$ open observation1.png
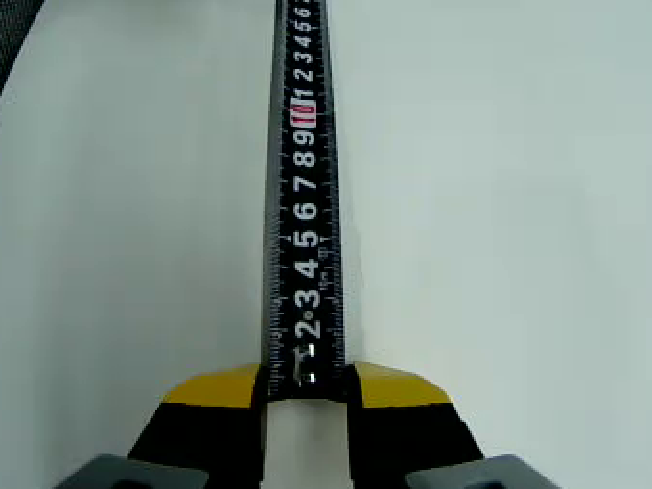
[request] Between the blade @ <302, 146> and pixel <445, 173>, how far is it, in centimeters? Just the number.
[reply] 5.7
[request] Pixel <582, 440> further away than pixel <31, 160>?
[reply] No
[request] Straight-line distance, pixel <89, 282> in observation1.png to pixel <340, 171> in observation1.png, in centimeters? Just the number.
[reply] 10.9
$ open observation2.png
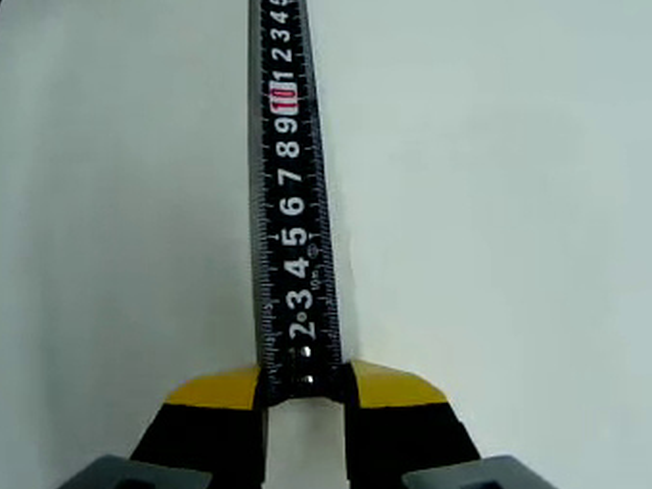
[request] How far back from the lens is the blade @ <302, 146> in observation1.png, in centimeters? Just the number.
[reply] 14.5
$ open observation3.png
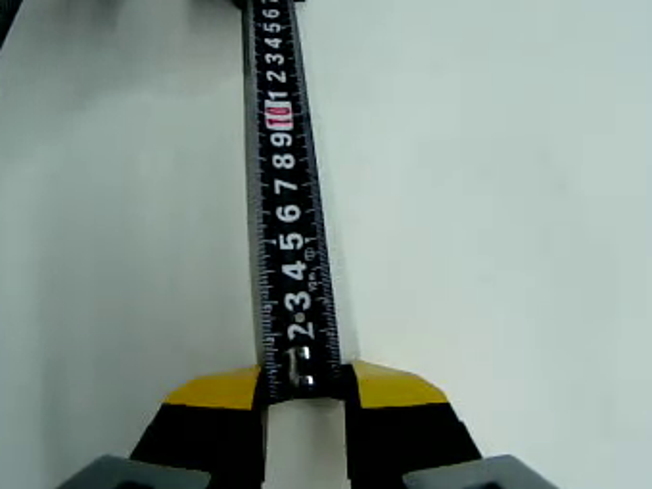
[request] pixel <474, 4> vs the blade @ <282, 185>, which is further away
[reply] pixel <474, 4>
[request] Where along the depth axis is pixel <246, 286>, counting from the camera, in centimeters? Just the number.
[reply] 14.1
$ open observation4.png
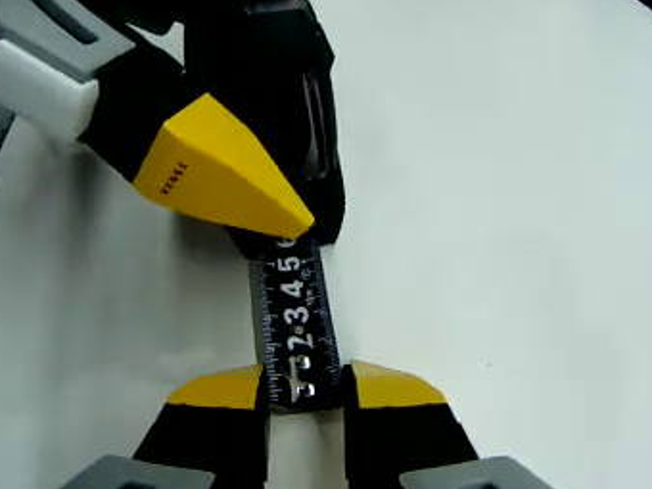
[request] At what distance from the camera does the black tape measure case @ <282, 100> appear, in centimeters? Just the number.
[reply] 10.8
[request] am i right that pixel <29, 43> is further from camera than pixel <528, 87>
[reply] No
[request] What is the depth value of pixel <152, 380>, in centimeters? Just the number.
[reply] 13.1
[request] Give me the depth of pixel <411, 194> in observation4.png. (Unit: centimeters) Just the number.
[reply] 16.8
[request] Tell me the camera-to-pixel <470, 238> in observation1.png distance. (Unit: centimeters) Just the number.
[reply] 14.7
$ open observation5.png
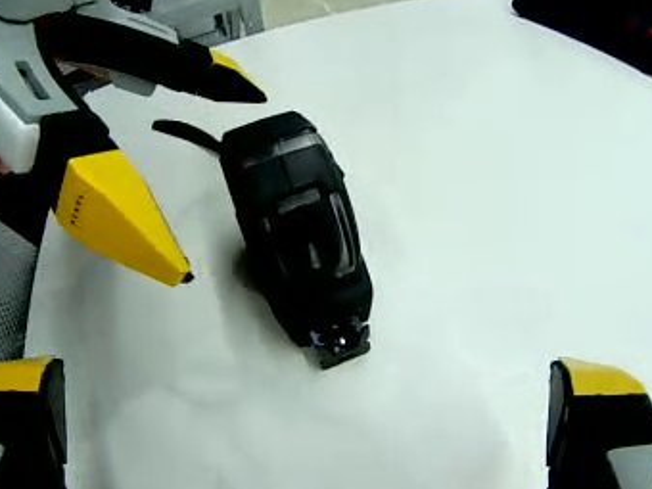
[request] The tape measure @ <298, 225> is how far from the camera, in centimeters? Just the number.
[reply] 14.8
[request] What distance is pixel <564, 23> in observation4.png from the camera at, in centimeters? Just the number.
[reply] 24.0
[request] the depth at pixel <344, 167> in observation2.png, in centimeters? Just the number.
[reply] 14.4
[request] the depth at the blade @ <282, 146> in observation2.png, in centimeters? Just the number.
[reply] 13.4
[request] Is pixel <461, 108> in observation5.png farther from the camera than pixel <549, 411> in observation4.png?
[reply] Yes
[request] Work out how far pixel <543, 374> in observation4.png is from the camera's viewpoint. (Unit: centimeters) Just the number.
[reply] 12.7
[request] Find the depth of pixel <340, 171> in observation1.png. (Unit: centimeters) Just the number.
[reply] 15.4
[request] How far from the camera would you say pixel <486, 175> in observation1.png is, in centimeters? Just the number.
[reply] 15.4
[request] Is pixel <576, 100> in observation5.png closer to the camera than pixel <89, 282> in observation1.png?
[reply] No
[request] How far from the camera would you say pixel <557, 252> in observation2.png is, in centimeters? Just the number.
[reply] 14.1
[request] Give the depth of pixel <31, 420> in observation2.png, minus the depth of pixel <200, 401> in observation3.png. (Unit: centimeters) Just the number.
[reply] 3.8
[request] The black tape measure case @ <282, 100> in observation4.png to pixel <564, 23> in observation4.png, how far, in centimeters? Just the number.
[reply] 26.8
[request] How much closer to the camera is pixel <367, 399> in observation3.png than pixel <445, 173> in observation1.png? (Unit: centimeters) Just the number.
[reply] 6.3
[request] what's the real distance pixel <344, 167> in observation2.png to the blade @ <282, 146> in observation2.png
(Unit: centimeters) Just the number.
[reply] 2.4
